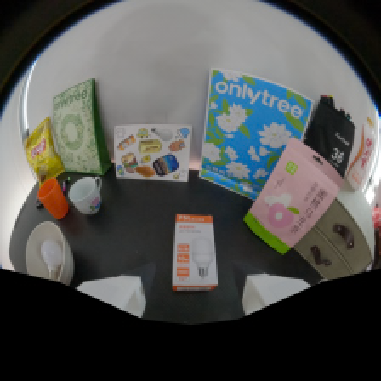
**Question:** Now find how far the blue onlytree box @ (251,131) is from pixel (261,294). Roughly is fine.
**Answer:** 28 cm.

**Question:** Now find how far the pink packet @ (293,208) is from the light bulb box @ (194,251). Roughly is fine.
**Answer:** 19 cm.

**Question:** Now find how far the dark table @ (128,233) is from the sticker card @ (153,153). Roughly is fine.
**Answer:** 20 cm.

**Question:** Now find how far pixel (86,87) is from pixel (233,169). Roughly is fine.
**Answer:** 44 cm.

